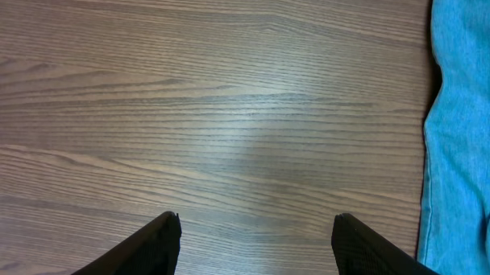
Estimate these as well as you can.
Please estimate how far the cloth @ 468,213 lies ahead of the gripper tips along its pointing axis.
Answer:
approx. 19.2 centimeters
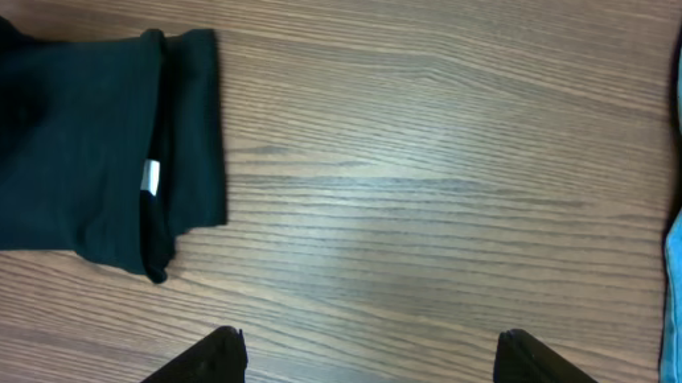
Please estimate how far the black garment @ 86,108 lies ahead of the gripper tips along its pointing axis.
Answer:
approx. 27.6 centimeters
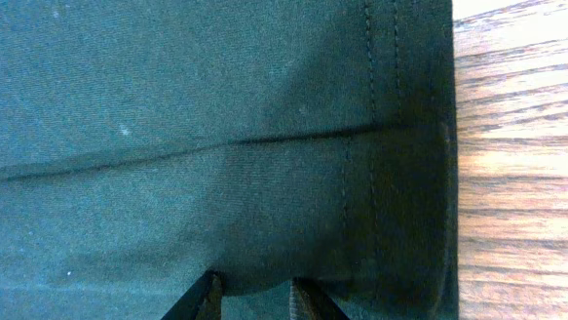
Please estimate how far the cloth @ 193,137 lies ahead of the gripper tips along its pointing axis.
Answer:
approx. 2.2 centimeters
